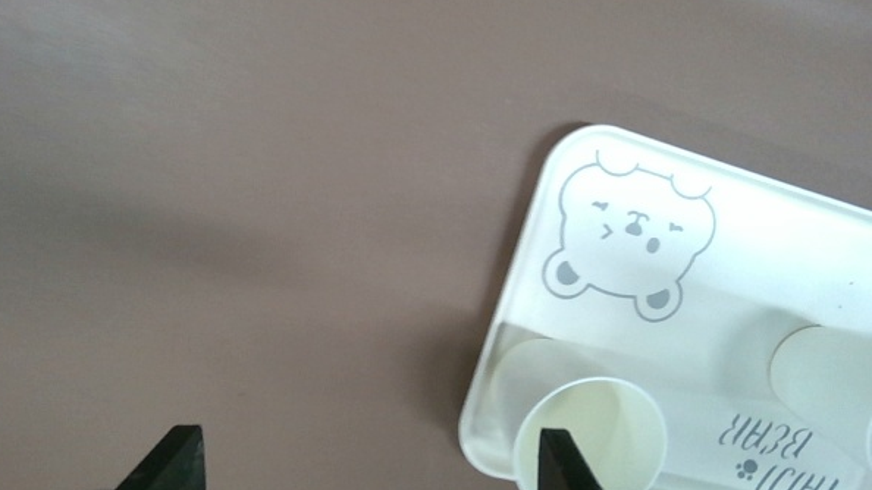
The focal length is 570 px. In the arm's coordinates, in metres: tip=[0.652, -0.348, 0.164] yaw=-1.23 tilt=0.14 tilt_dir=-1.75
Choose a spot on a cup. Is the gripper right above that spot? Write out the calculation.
Cup: at (546, 388)
Where the gripper would land: (354, 306)
Offset right in the picture ≈ 0.088 m
Offset up in the picture ≈ -0.025 m
Picture right, in the arm's axes = (cos(yaw), sin(yaw)) = (cos(-1.23), sin(-1.23)) = (0.334, -0.942)
Picture up, in the arm's axes = (-sin(yaw), cos(yaw)) = (0.942, 0.334)
Move = offset right × picture right + offset up × picture up = 0.088 × (0.334, -0.942) + (-0.025) × (0.942, 0.334) = (0.006, -0.091) m
New position = tip + move = (0.652, -0.348) + (0.006, -0.091) = (0.658, -0.439) m
Distance to move = √(0.006² + (-0.091)²) = 0.091 m
Lined up (within 0.02 m)? 0.091 ≥ 0.02, so no
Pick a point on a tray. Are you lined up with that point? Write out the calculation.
Tray: at (743, 258)
Where the gripper would land: (354, 306)
Offset right in the picture ≈ 0.242 m
Offset up in the picture ≈ 0.018 m
Picture right, in the arm's axes = (cos(yaw), sin(yaw)) = (cos(-1.23), sin(-1.23)) = (0.334, -0.942)
Picture up, in the arm's axes = (-sin(yaw), cos(yaw)) = (0.942, 0.334)
Move = offset right × picture right + offset up × picture up = 0.242 × (0.334, -0.942) + 0.018 × (0.942, 0.334) = (0.098, -0.222) m
New position = tip + move = (0.652, -0.348) + (0.098, -0.222) = (0.750, -0.570) m
Distance to move = √(0.098² + (-0.222)²) = 0.243 m
Lined up (within 0.02 m)? 0.243 ≥ 0.02, so no
